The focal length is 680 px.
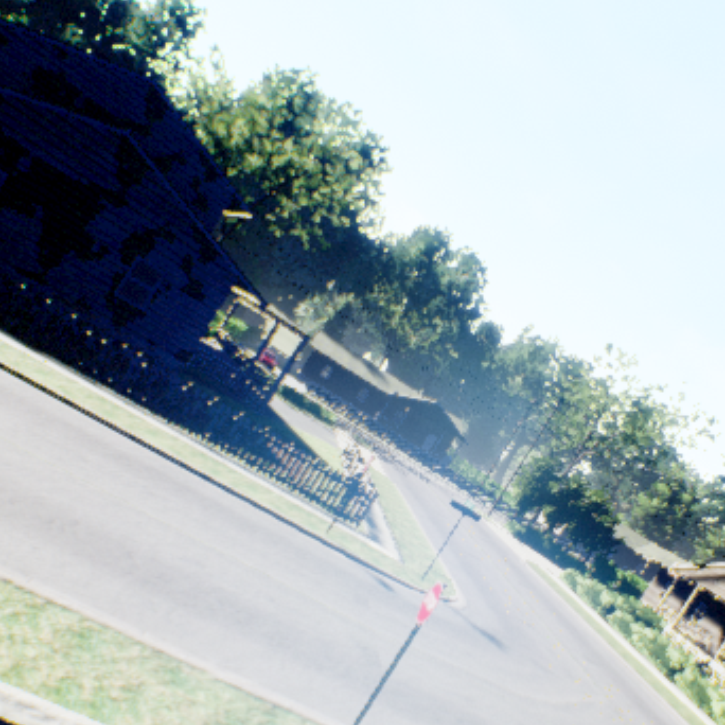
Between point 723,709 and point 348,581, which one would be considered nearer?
point 348,581

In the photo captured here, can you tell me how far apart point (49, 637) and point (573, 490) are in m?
50.8

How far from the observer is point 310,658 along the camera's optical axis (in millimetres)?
9727

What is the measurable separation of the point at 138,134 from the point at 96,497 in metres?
26.1

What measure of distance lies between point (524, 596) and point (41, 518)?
68.2 feet

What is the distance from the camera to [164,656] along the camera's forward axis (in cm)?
760

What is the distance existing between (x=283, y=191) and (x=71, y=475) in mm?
56167

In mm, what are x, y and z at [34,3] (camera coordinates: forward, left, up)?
(90943, 34870, 38391)

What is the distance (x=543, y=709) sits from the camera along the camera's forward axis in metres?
13.0

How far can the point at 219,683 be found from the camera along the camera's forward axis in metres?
7.58

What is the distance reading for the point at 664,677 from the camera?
2554 centimetres

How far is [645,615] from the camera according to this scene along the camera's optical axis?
127 feet

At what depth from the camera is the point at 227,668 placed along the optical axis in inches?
325

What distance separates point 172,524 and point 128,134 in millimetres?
15957

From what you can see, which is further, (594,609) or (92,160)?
(594,609)

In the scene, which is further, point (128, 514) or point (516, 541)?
point (516, 541)

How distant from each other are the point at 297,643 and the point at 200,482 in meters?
6.73

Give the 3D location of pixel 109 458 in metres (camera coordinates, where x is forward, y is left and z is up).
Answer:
(14.05, 4.78, -2.01)

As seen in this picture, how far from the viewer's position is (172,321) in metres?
26.2

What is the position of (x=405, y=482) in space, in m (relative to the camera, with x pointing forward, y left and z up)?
(42.76, -2.90, -7.79)

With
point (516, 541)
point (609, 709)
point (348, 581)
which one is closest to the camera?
point (348, 581)

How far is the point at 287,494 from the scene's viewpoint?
1926cm

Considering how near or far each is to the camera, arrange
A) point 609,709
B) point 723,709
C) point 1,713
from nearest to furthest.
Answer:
1. point 1,713
2. point 609,709
3. point 723,709
